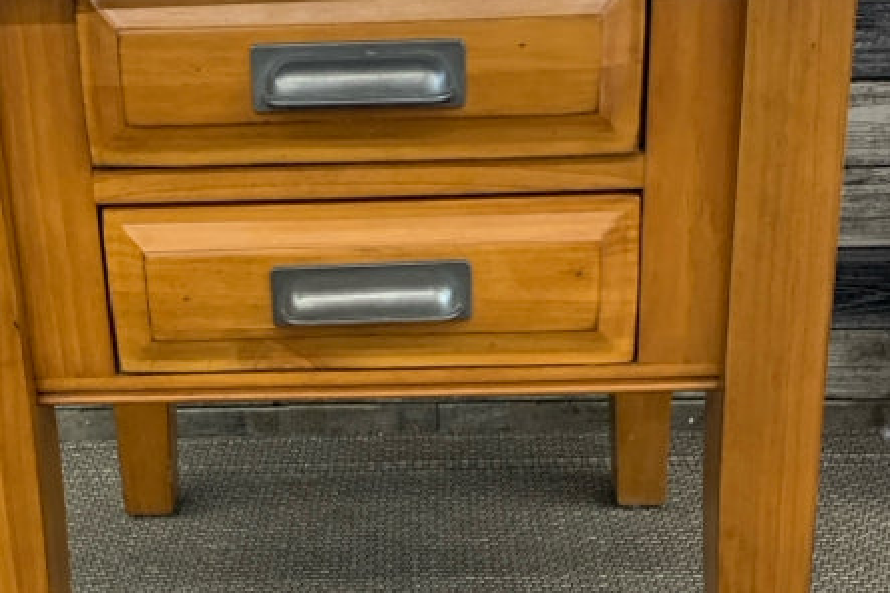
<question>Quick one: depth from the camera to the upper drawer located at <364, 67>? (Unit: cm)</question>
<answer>95.6 cm.</answer>
